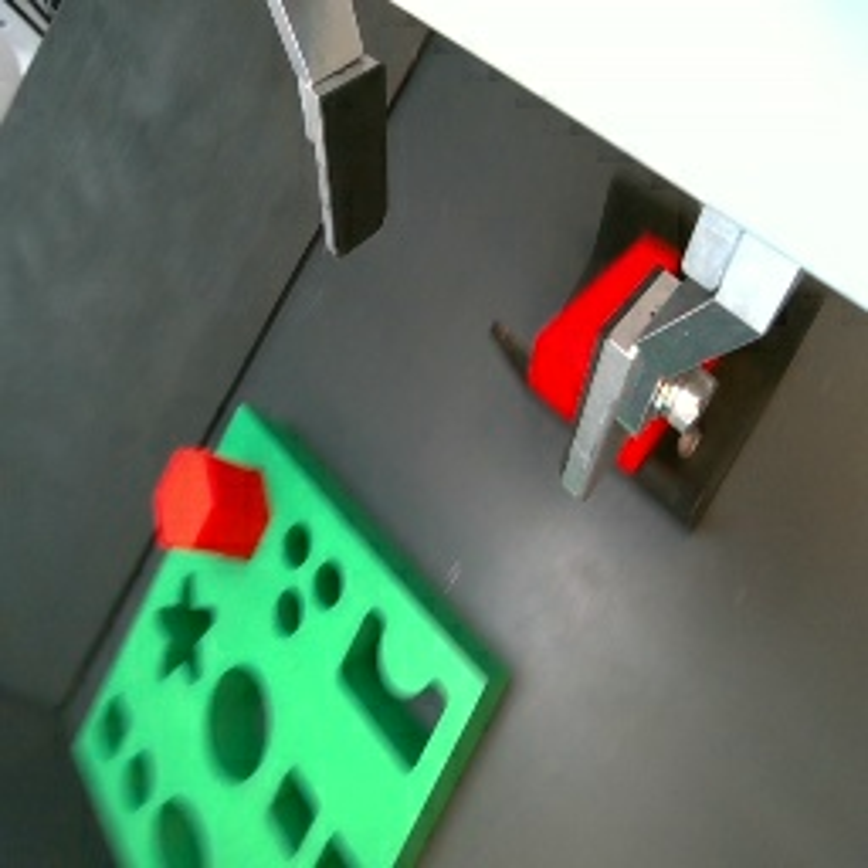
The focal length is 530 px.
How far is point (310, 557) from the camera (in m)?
0.336
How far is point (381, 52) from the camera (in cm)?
42.3
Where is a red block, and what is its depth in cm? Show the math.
Position in the image: (205, 503)
Edges: (158, 494), (265, 509)
Apparent size = sqrt((265 - 158)**2 + (509 - 494)**2) = 108 px
Real size ~ 6.5 cm
Distance from the camera = focal length * real size / apparent size = 530 * 6.5 / 108 = 31.9 cm
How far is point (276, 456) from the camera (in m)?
0.363
